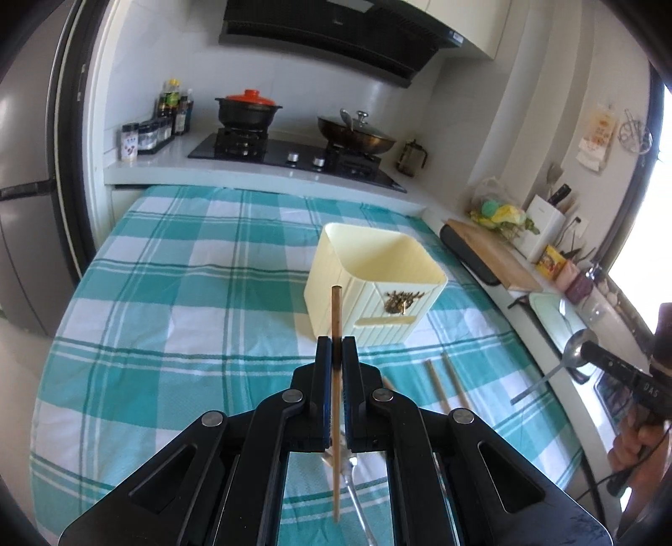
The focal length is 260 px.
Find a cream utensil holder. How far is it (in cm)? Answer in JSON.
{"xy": [374, 290], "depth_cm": 28.6}
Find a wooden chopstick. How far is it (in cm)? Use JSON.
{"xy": [336, 319], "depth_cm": 14.3}
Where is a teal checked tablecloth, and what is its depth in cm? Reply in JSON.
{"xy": [189, 303], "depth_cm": 32.7}
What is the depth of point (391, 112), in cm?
110.5
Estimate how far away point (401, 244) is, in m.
0.406
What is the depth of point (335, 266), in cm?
30.0
